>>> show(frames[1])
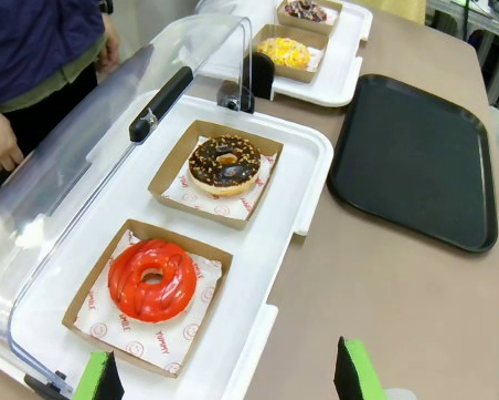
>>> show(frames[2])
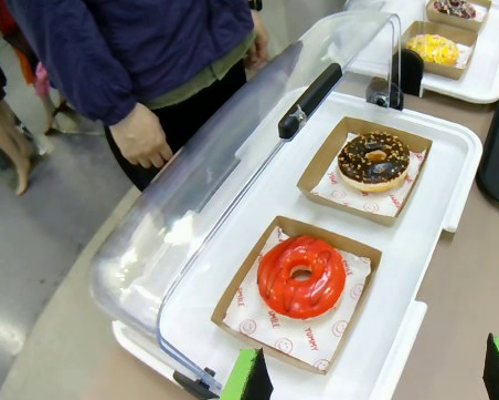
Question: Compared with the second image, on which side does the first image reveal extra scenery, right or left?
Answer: Right

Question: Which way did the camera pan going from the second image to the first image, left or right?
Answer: Right

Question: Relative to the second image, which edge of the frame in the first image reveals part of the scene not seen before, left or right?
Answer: Right

